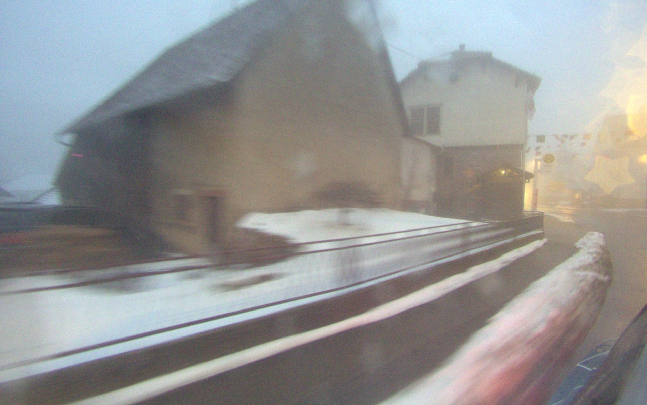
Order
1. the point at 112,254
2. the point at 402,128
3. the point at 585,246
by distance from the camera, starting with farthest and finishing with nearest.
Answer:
the point at 402,128 → the point at 585,246 → the point at 112,254

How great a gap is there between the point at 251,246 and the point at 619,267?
8279 millimetres

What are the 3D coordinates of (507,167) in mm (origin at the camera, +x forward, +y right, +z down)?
(19029, 10700, -1716)

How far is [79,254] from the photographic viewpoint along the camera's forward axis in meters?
4.85

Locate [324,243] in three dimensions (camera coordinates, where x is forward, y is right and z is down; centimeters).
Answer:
(676, 11, 88)

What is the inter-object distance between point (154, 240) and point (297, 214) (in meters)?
4.22

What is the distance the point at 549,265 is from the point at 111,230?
8799 millimetres

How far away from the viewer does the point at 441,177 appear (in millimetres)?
23439

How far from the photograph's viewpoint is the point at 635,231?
1526 cm

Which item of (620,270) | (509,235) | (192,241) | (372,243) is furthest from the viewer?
(192,241)

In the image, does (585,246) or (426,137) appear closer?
(585,246)

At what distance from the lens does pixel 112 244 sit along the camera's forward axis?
528 cm

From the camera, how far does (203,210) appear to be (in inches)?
359

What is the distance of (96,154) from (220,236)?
378 inches

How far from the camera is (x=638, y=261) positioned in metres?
8.43

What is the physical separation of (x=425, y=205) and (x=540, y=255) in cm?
886

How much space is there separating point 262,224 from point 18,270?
14.3 ft

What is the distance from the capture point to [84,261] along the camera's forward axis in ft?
16.8

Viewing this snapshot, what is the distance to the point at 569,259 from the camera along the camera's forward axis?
8.10 m

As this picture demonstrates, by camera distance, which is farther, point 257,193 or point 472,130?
point 472,130

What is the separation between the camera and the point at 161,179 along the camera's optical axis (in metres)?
10.6

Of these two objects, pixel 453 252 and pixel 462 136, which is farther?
pixel 462 136

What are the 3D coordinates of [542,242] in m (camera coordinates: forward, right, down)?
(10.77, 7.19, 1.35)
